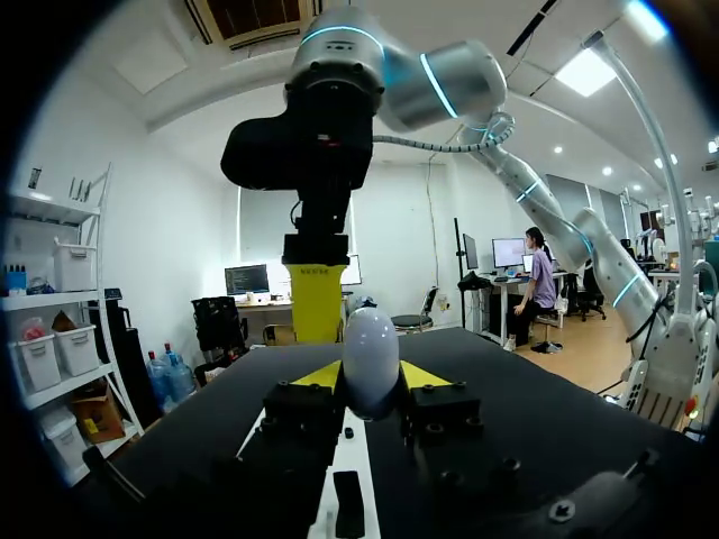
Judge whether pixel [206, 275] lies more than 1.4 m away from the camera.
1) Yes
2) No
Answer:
1)
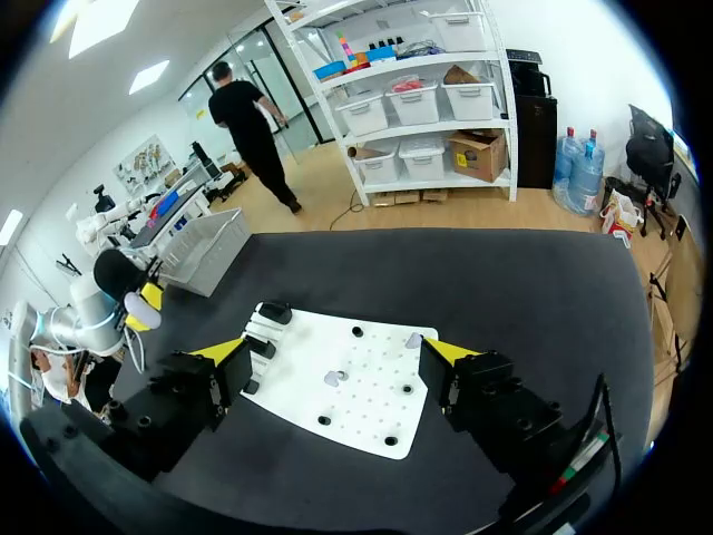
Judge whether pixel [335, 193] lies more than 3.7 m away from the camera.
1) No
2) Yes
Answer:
1)
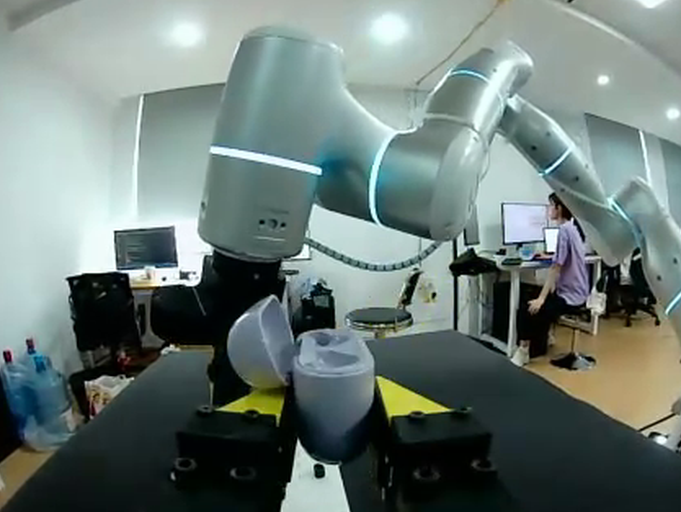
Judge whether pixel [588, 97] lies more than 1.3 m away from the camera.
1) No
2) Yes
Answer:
2)
